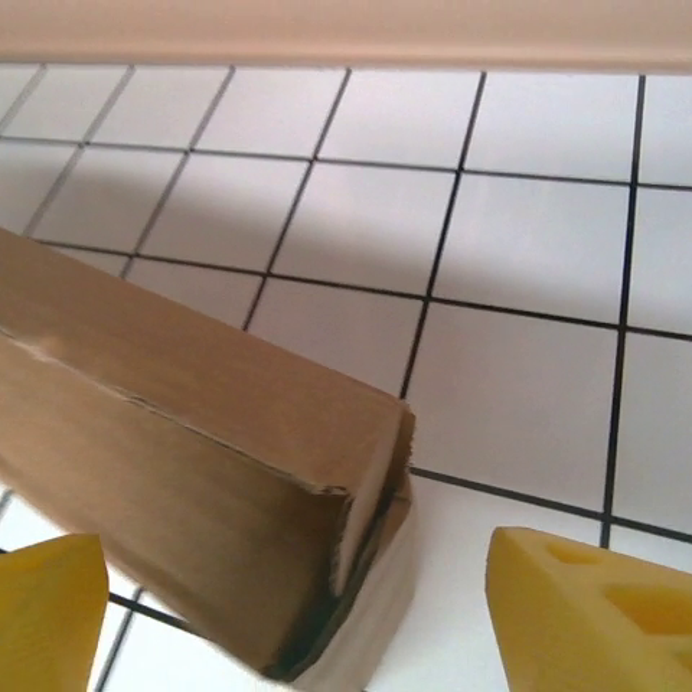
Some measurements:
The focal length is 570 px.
1. What side-to-side motion aligns the claw with the cardboard near (261, 515) in centimetres? Number only. Use signs: + is left.
0.6
2. Tell me how much farther the gripper must advance to line up with the cardboard near (261, 515). [centimetres] Number only.
1.8
